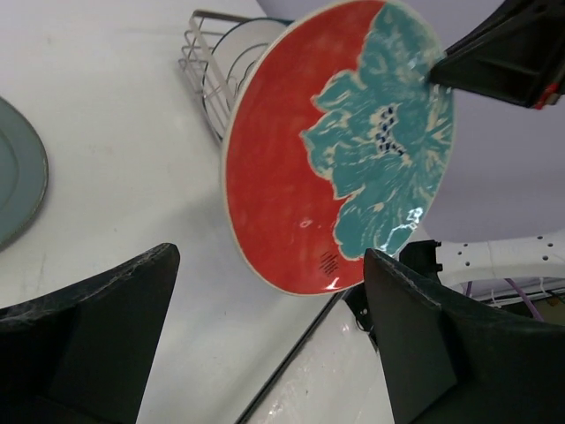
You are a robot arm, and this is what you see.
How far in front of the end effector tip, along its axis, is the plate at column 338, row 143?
about 12.3 cm
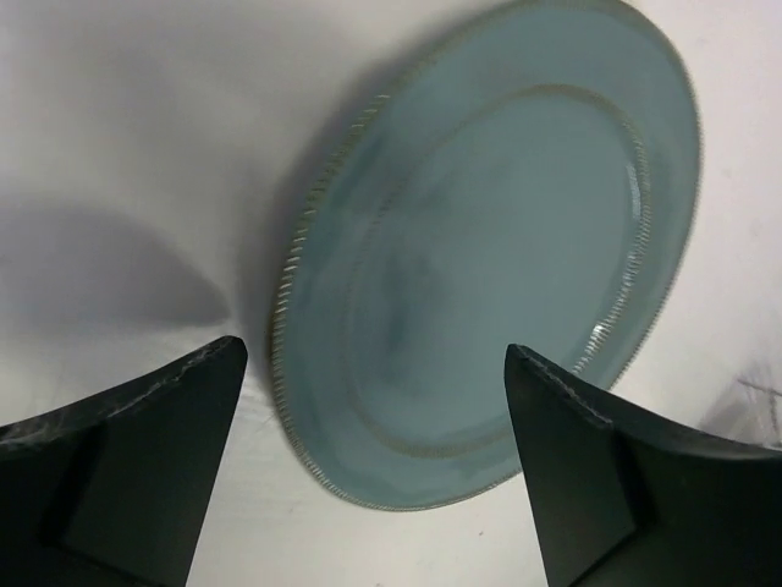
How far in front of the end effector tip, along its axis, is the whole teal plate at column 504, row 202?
about 7.2 cm
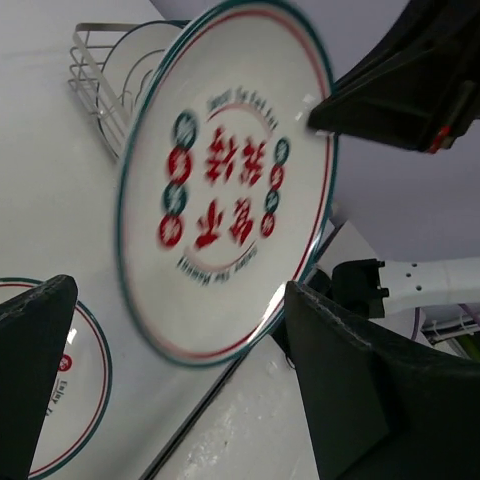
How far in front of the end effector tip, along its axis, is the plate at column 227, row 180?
about 8.9 cm
